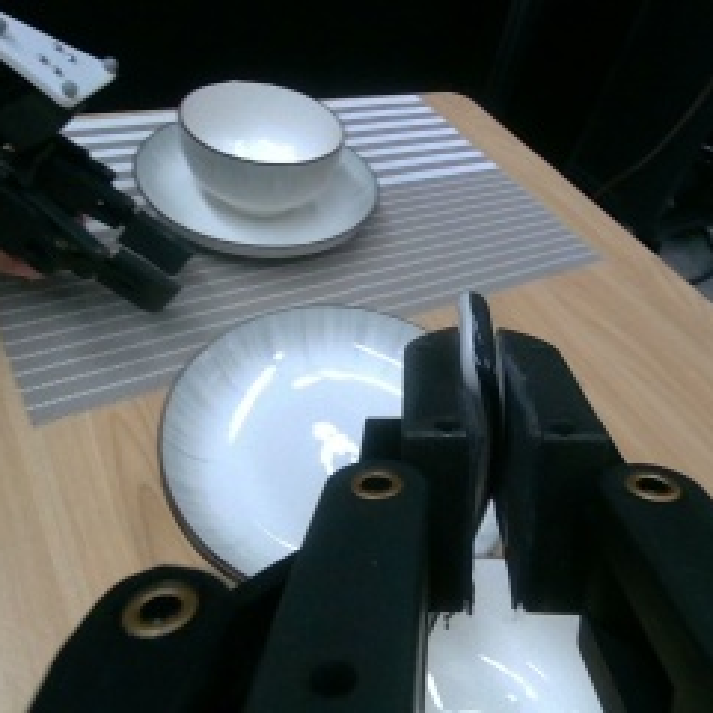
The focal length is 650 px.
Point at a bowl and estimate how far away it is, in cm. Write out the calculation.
Position in the image: (262, 135)
Edge pixels: (183, 129), (333, 167)
Size in the image = √((333 - 183)² + (167 - 129)²) = 155 px
True size ≈ 10.9 cm
Depth = focal length · true size / size in the image = 650 · 10.9 / 155 = 45.7 cm
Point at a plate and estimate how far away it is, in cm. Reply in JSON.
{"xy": [209, 227], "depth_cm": 45.8}
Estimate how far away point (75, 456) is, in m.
0.325
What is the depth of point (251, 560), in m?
0.281
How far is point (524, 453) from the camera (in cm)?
8.2
